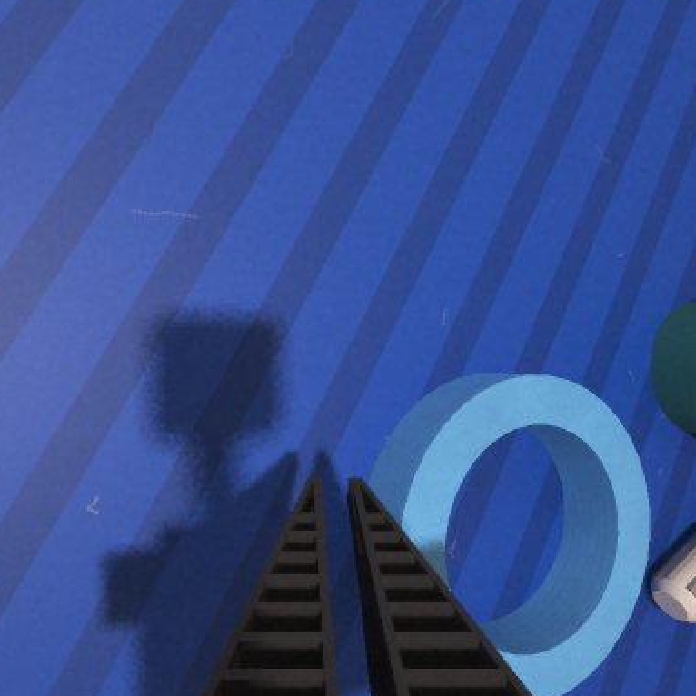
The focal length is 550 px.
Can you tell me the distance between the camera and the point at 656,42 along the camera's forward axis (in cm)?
26.2

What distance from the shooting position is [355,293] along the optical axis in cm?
18.8

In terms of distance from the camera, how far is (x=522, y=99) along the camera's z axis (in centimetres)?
22.5

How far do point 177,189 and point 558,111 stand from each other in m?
0.164

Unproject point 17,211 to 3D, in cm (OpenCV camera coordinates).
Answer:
(-9.0, -3.7, 14.2)

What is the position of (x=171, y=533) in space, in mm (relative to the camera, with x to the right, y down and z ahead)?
(-52, 55, 159)

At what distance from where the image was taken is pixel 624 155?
250 millimetres

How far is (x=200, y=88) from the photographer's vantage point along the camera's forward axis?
0.543ft

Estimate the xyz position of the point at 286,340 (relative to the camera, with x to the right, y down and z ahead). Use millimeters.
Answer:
(-20, -2, 177)

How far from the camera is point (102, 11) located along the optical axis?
153 mm

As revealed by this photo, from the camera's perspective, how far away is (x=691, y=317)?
0.246 m

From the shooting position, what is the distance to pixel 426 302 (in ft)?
0.661

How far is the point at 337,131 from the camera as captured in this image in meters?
0.187
